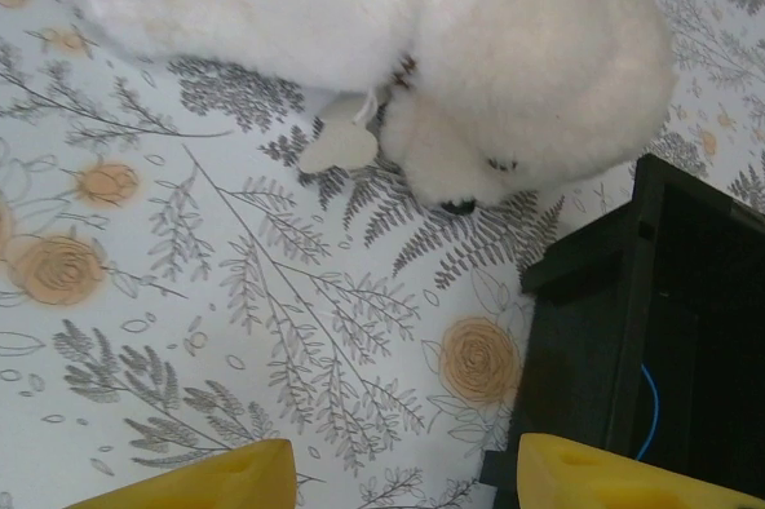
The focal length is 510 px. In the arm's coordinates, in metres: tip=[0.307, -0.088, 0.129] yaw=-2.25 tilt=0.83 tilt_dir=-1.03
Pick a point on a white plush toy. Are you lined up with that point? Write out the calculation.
White plush toy: at (539, 79)
Spot straight below the gripper: (301, 450)
Offset right in the picture: about 0.051 m
Offset up in the picture: about 0.109 m
Picture right, in the arm's axes = (cos(yaw), sin(yaw)) = (cos(-2.25), sin(-2.25)) = (-0.628, -0.778)
Picture up, in the arm's axes = (-sin(yaw), cos(yaw)) = (0.778, -0.628)
Move = offset right * picture right + offset up * picture up = 0.051 * (-0.628, -0.778) + 0.109 * (0.778, -0.628) = (0.053, -0.108) m
Goal = tip + move = (0.307, -0.088) + (0.053, -0.108) = (0.360, -0.196) m
Length of the move = sqrt(0.053^2 + (-0.108)^2) = 0.120 m
Lined up (within 0.02 m)? 0.120 >= 0.02, so no
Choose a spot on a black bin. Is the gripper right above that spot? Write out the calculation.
Black bin: at (682, 283)
Spot straight below the gripper: (301, 450)
Offset right in the picture: about 0.181 m
Offset up in the picture: about 0.075 m
Picture right, in the arm's axes = (cos(yaw), sin(yaw)) = (cos(-2.25), sin(-2.25)) = (-0.628, -0.778)
Picture up, in the arm's axes = (-sin(yaw), cos(yaw)) = (0.778, -0.628)
Move = offset right * picture right + offset up * picture up = 0.181 * (-0.628, -0.778) + 0.075 * (0.778, -0.628) = (-0.055, -0.188) m
Goal = tip + move = (0.307, -0.088) + (-0.055, -0.188) = (0.252, -0.276) m
Length of the move = sqrt((-0.055)^2 + (-0.188)^2) = 0.196 m
Lined up (within 0.02 m)? 0.196 >= 0.02, so no
